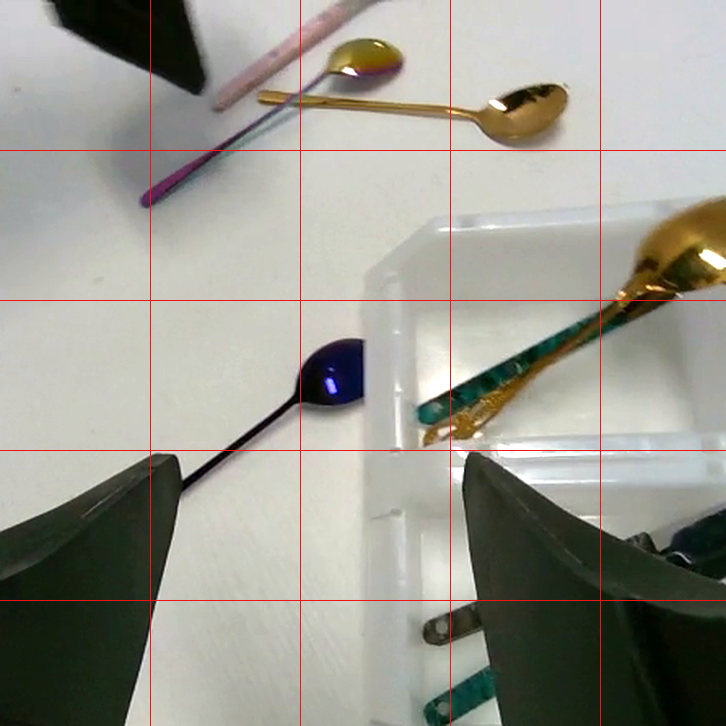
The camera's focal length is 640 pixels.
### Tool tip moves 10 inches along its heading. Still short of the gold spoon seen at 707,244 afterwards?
no

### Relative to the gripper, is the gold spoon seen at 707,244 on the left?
no

